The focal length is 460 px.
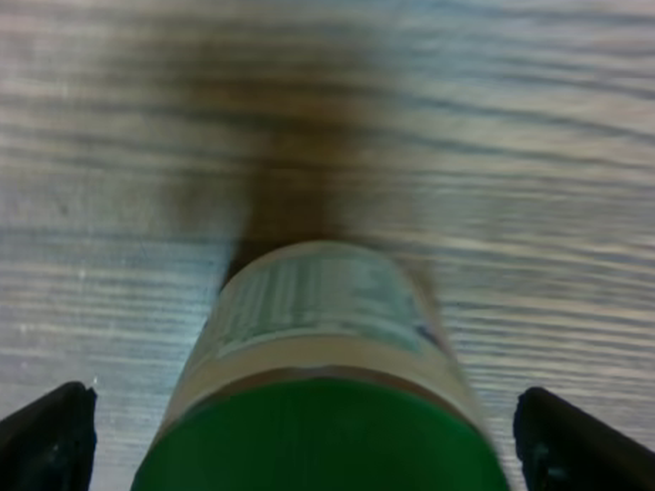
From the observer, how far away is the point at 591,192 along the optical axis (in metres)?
0.124

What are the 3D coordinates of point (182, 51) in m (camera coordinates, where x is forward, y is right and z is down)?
(0.110, -0.035, -0.047)

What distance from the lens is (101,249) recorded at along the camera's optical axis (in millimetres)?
128

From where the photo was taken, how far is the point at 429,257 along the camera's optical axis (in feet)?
0.428

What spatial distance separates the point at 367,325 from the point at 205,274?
0.216ft

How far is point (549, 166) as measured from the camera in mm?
121

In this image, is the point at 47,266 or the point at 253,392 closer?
the point at 253,392

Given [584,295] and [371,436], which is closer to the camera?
[371,436]

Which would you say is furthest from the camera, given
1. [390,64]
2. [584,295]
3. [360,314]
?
[584,295]

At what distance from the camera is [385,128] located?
0.385ft

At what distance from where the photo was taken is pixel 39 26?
0.107 metres

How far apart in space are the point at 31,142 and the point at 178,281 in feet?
0.173

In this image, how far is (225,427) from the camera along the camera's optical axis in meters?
0.063

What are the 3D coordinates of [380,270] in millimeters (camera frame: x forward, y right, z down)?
(113, 13, 6)

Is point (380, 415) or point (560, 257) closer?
point (380, 415)

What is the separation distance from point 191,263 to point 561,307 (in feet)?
0.356

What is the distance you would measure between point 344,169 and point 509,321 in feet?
0.221

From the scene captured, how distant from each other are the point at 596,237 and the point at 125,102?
131 millimetres

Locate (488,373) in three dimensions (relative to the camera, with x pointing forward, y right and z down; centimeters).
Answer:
(14.5, 5.0, 4.0)

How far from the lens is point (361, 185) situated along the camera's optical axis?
4.83 inches

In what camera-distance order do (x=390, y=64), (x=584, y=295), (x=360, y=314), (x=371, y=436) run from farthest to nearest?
(x=584, y=295) → (x=390, y=64) → (x=360, y=314) → (x=371, y=436)

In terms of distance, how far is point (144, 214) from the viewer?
12.5 centimetres

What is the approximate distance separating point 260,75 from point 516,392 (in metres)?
0.122
